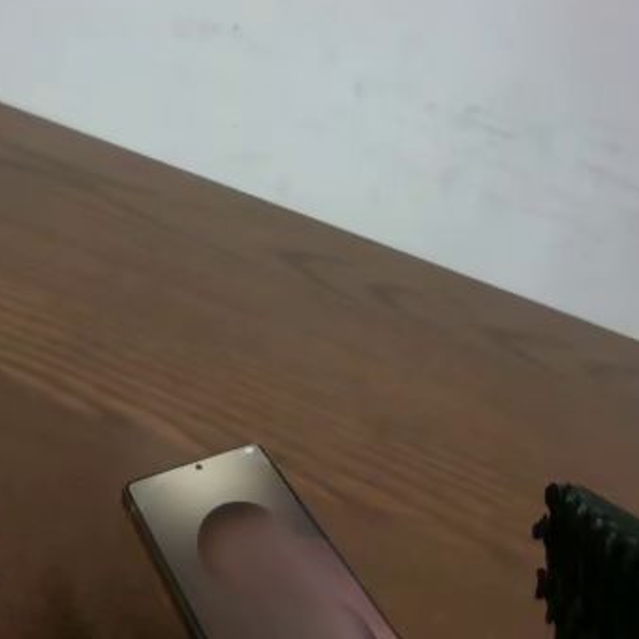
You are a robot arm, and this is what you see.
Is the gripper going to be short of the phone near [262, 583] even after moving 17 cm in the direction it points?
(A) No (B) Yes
(A)
